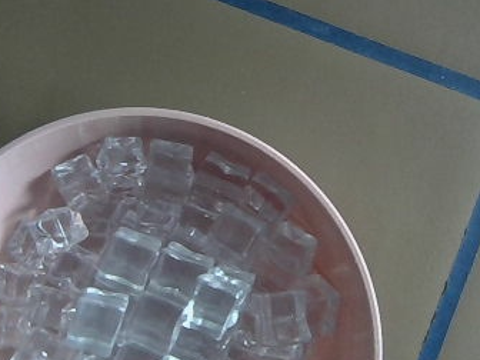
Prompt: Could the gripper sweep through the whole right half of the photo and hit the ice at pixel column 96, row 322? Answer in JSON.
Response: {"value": "no"}

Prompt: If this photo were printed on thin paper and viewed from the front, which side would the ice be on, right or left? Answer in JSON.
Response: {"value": "left"}

